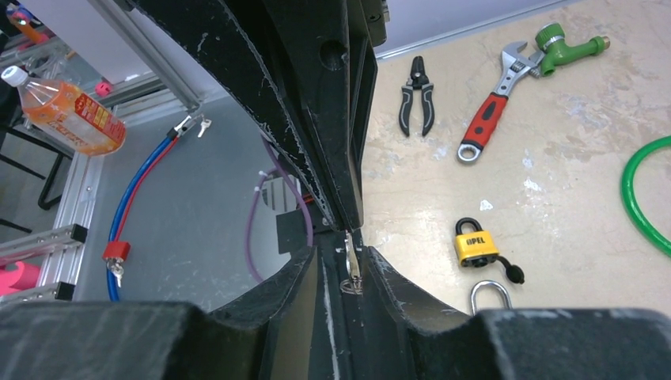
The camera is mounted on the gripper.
Tell me the distance between the camera and pixel [369, 173].
Options: 9 inches | 22 inches | 14 inches
22 inches
Quick one: depth of pixel [104, 77]?
Options: 37 inches | 74 inches
37 inches
Could you estimate how far pixel [460, 169] is from the camera?
Options: 20 inches | 39 inches
20 inches
Which of pixel [228, 41] or pixel [553, 90] is the shorter distance from the camera?
Options: pixel [553, 90] | pixel [228, 41]
pixel [228, 41]
How far off is pixel [593, 130] from whoever took this picture?
Options: 19 inches | 9 inches
19 inches
I'd like the distance from the camera to pixel [358, 30].
Options: 8 inches | 5 inches | 3 inches
5 inches
